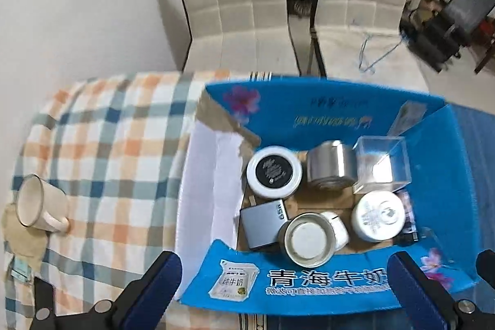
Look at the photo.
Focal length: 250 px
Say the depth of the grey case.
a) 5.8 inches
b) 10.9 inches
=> b
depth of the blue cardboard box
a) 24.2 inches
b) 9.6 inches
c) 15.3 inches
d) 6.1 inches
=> b
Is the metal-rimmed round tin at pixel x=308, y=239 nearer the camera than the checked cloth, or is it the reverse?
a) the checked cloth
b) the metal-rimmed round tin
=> b
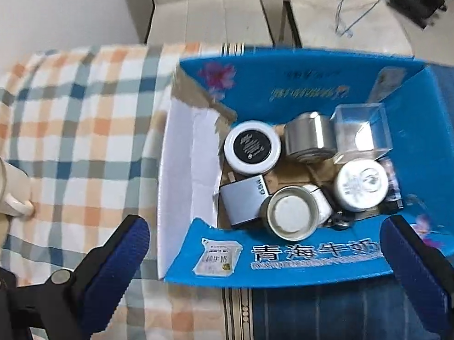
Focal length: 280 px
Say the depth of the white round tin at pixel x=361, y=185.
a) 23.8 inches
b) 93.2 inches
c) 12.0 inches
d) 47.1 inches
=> c
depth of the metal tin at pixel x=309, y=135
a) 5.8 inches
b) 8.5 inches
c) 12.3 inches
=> c
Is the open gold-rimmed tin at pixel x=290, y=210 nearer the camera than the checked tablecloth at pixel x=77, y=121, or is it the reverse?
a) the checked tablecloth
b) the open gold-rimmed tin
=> b
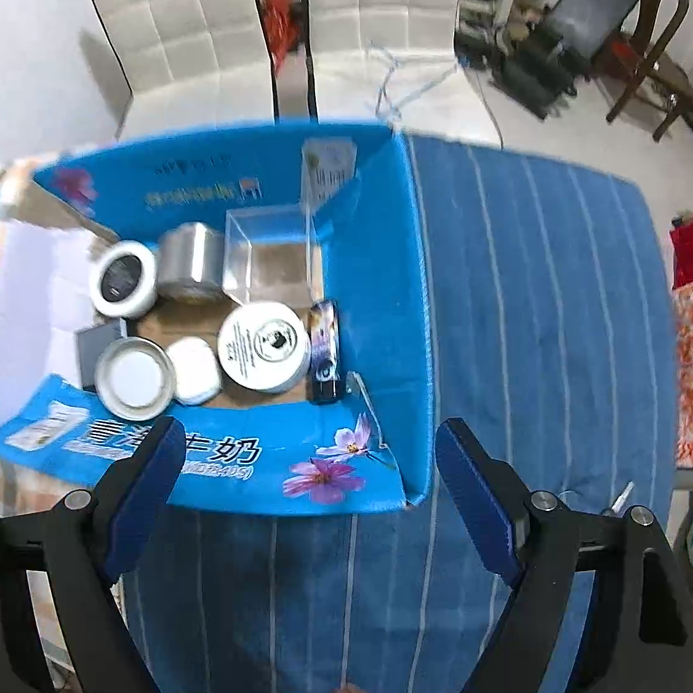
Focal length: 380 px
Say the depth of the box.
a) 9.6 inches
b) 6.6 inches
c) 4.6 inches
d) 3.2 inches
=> a
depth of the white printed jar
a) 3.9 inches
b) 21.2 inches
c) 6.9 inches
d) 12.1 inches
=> d
